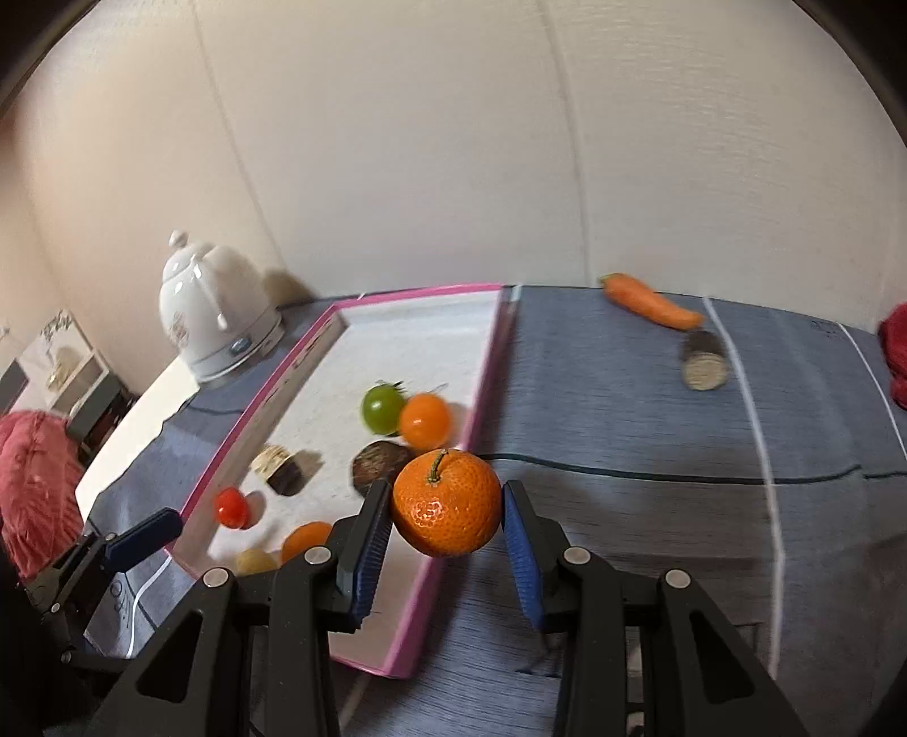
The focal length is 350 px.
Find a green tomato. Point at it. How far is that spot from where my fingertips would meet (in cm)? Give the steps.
Where the fingertips would meet: pixel (448, 491), depth ≈ 12.9 cm
Green tomato: pixel (382, 402), depth ≈ 22.4 cm
Forward = object depth − fingertip depth = 22.4 − 12.9 = 9.5 cm
Right of the fingertips ≈ -4.2 cm
Down from the fingertips ≈ -3.2 cm
Distance = √(forward² + right² + down²) = √(9.5² + (-4.2)² + (-3.2)²) = 10.9 cm
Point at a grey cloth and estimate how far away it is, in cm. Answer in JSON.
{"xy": [647, 469], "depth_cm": 17.2}
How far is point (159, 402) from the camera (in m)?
0.41
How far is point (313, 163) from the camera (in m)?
0.31
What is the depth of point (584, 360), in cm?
24.6
